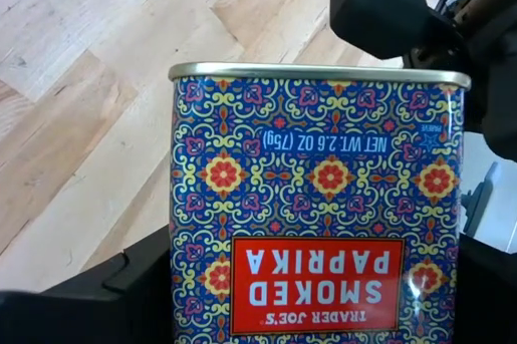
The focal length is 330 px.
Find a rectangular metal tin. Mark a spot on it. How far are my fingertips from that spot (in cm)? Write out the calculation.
Where the fingertips would meet: at (303, 223), depth ≈ 11.0 cm
Rectangular metal tin: at (315, 204), depth ≈ 6.7 cm
Ahead = object depth - fingertip depth = 6.7 - 11.0 = -4.3 cm
Right of the fingertips ≈ -0.1 cm
Down from the fingertips ≈ -1.1 cm
Straight-line distance = sqrt(ahead^2 + right^2 + down^2) = sqrt((-4.3)^2 + (-0.1)^2 + (-1.1)^2) = 4.4 cm
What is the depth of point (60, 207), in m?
0.22
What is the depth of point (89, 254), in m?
0.23
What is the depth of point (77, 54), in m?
0.21
